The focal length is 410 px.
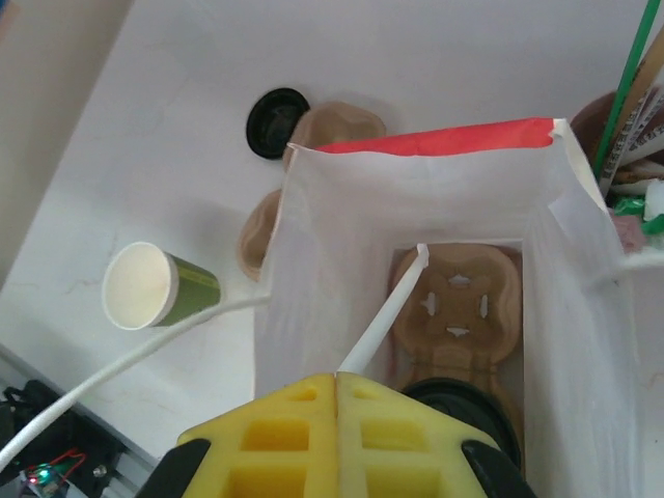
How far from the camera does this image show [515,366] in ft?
1.108

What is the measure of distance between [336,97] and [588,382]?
42.2 centimetres

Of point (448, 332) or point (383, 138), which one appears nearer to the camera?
point (383, 138)

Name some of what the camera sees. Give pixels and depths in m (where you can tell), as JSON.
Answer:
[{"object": "white wrapped straw", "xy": [383, 312]}, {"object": "cardboard carrier", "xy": [457, 301], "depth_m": 0.383}, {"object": "red-and-white bag", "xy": [312, 312], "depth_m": 0.223}]

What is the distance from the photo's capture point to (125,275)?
43.0 centimetres

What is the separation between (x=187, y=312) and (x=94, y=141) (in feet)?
1.314

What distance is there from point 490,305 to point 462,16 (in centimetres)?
33.2

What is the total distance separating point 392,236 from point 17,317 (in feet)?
2.023

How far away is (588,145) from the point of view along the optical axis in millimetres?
297

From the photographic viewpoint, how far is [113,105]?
658 mm

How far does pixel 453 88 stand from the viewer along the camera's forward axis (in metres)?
0.445

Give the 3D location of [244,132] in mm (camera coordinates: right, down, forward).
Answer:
(-114, -155, 541)

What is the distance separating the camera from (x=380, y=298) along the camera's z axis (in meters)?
0.356

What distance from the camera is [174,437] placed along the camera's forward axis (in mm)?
471

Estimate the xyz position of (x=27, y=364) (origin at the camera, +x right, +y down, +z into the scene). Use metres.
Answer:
(-0.443, 0.169, 0.591)

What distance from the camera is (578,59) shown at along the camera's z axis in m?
0.403

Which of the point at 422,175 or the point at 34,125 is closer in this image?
the point at 422,175

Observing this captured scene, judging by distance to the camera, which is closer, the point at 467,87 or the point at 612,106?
the point at 612,106
